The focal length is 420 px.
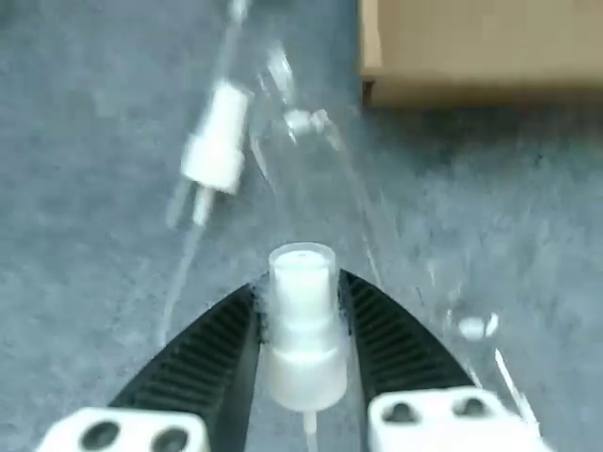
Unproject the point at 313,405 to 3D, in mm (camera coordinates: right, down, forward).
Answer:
(3, 51, 122)

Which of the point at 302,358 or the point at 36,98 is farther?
the point at 36,98

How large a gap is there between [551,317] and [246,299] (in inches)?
5.39

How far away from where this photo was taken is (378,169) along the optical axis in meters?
0.182

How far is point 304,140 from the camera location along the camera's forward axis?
183 millimetres

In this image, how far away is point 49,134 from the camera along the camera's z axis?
0.191 meters

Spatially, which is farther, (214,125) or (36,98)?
(36,98)

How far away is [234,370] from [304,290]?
0.094 feet

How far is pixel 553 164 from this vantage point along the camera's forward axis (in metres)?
0.176

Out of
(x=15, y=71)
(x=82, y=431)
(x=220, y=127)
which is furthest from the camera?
(x=15, y=71)

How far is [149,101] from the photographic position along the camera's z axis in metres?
0.186

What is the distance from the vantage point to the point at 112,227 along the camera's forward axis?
0.632 ft

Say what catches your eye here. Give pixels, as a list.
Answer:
- clear open bottle (320, 160)

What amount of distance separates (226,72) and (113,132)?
0.057 meters

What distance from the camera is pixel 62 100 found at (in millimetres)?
189

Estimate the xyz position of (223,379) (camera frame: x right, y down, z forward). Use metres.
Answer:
(-0.016, 0.033, 0.091)

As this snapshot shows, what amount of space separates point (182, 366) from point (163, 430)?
22 millimetres

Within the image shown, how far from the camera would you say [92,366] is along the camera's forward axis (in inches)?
7.81
